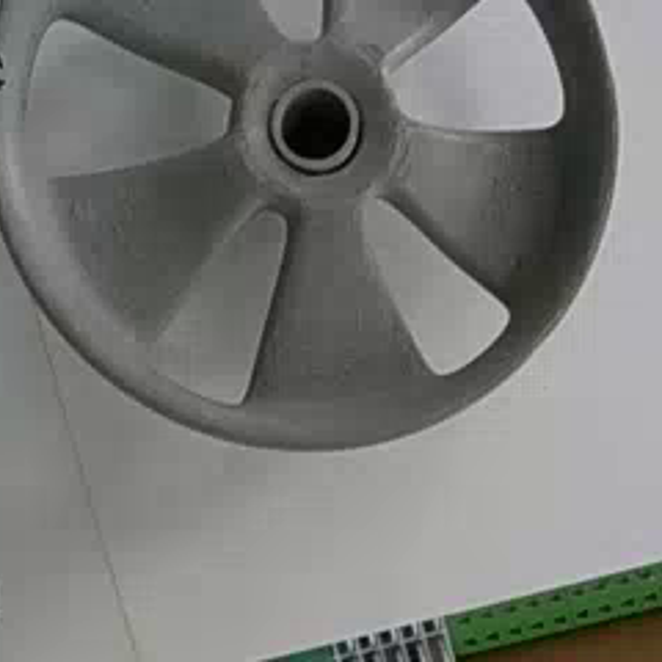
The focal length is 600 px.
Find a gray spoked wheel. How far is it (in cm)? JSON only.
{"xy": [117, 233], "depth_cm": 27.7}
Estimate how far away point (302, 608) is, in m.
0.39
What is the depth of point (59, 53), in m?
0.37
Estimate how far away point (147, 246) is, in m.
0.28
